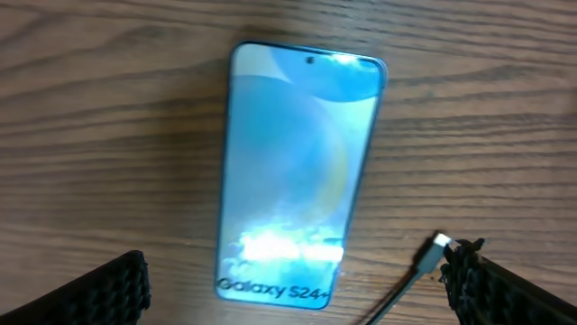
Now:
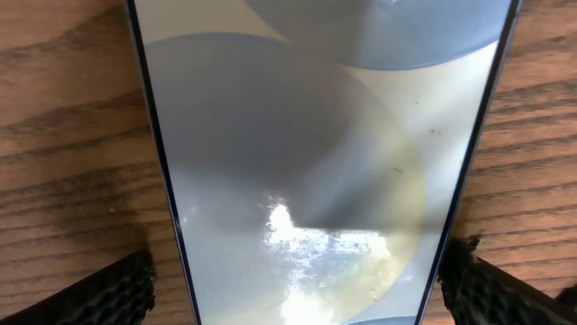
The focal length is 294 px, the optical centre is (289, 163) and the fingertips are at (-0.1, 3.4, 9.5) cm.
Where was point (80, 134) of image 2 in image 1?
[186, 112]
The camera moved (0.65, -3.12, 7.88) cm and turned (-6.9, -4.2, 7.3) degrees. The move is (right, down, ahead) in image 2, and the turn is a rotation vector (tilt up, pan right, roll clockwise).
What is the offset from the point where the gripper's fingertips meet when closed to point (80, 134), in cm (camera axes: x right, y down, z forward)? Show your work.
In image 1: (186, 112)
Lens distortion: small
Without the rotation = (186, 112) rotated by (6.9, 4.2, -7.3) degrees = (199, 89)
Shift in x = 199 - 80 = 119 px
Pixels from centre = 199 - 289 = -90 px
Depth = (focal length × move right - pixels from centre × move ahead) / shift = (294 × 0.65 - (-90) × 7.88) / 119 = (191.1 - (-709.2)) / 119 = 900.3 / 119 = 7.6 cm
Right of the camera = (x - centre x) × depth / focal length = (80 - 289) × 7.6 / 294 = -5.4 cm
Down from the camera = (y - centre y) × depth / focal length = (134 - 163) × 7.6 / 294 = -0.7 cm
Offset = (right, down, depth) - fingertips = (-5.4, -0.7, 7.6) - (-0.1, 3.4, 9.5) = (-5.3, -4.1, -1.9) cm
Between the fingers? no
